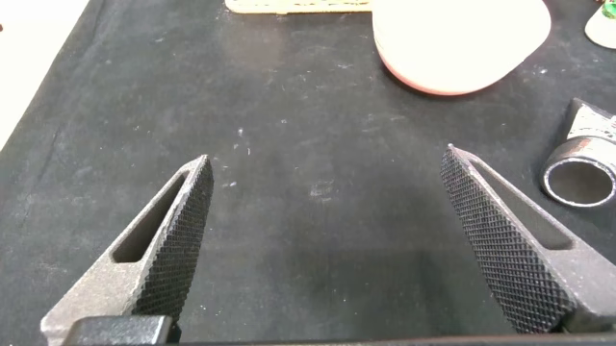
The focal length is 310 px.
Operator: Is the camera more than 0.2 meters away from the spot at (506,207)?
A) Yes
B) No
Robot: B
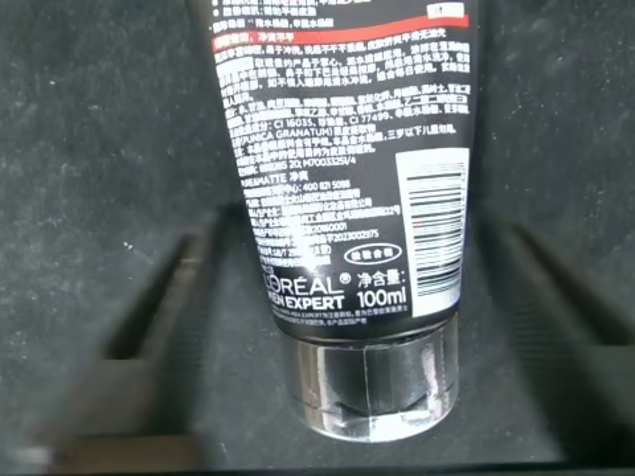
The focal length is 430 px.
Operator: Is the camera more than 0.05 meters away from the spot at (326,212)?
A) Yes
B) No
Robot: A
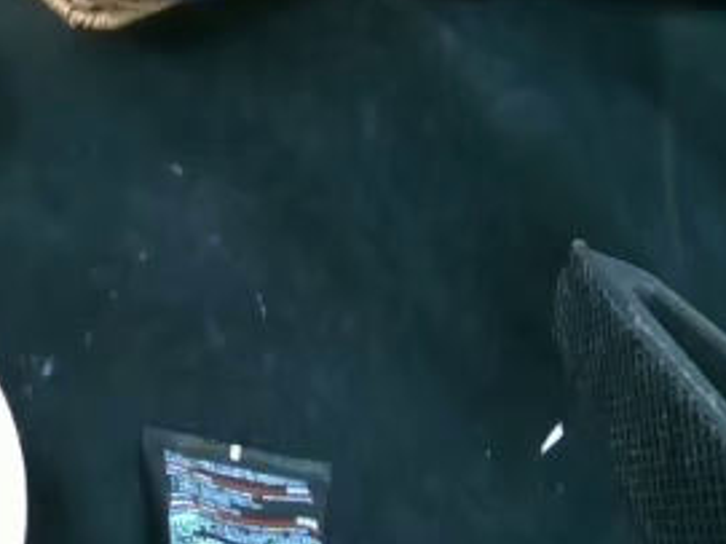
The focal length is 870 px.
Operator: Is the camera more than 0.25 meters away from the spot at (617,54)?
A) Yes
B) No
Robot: A
